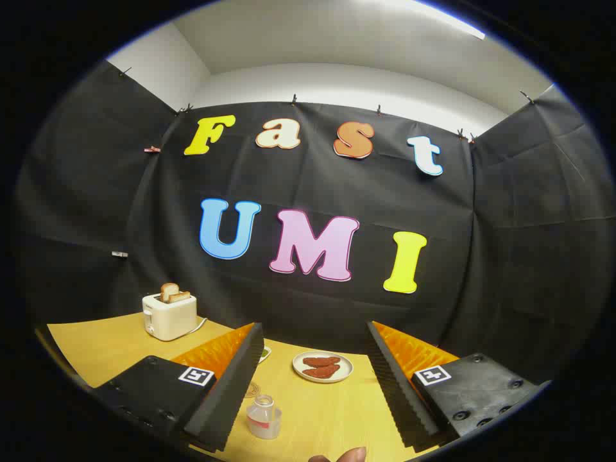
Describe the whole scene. A gripper with two orange-and-black fingers reaches over a light wooden table holding a toaster with bread, a plate of reddish-brown food and a small clear container. Behind the table, a black cloth backdrop carries large colourful letters spelling "Fast UMI". The view is wide and curved, with a pale wall and ceiling above.
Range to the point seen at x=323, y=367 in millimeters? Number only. 533
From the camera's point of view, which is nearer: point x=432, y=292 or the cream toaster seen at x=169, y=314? cream toaster seen at x=169, y=314
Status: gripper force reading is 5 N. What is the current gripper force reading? The gripper force reading is 5 N.
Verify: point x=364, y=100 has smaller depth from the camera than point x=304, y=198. no
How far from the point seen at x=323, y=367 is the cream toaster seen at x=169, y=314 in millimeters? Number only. 539
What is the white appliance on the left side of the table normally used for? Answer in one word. Toasting
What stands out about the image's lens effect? Strong fisheye distortion with dark corners
